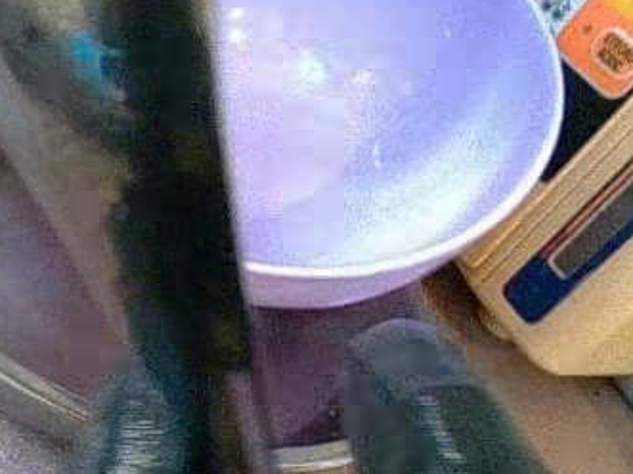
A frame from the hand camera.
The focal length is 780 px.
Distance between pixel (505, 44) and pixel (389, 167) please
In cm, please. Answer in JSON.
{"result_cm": 5}
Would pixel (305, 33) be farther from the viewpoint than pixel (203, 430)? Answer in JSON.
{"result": true}
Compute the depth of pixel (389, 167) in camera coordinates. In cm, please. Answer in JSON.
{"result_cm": 24}
